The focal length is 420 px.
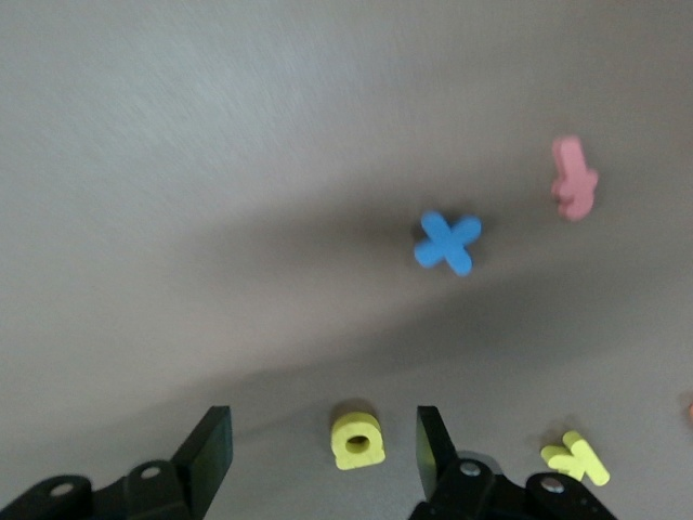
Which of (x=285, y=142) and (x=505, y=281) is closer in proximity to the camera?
(x=285, y=142)

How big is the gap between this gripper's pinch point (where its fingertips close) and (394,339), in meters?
0.051

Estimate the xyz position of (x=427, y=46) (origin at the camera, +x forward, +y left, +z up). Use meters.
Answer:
(0.165, -0.031, 0.086)

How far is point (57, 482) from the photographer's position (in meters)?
0.102

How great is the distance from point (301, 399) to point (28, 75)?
0.172 meters

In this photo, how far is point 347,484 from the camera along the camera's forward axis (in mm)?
211

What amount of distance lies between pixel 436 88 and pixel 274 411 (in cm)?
16.0

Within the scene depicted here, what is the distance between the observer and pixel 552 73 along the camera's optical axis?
0.559 ft

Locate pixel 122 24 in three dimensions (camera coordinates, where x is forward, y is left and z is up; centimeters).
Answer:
(15.5, 8.5, 9.0)

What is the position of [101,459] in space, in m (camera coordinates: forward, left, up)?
(0.198, 0.118, -0.093)

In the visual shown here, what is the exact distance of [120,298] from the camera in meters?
0.180

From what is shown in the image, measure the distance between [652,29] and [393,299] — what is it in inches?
6.00

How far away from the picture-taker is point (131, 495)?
0.100m

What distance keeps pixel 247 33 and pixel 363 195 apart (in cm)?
7.6

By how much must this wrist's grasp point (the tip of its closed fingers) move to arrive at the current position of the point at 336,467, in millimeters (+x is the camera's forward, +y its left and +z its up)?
(43, -4, -38)

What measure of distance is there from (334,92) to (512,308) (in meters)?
0.124

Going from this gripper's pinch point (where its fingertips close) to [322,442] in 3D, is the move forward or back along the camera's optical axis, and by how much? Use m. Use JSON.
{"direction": "forward", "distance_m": 0.040}

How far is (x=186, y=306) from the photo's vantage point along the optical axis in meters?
0.183

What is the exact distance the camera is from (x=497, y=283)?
190mm

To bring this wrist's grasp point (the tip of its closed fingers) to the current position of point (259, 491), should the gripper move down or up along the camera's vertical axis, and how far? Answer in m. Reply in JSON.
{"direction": "down", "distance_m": 0.051}

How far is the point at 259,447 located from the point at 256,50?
17.6cm

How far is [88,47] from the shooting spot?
0.156m

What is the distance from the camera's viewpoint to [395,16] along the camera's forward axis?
0.529ft
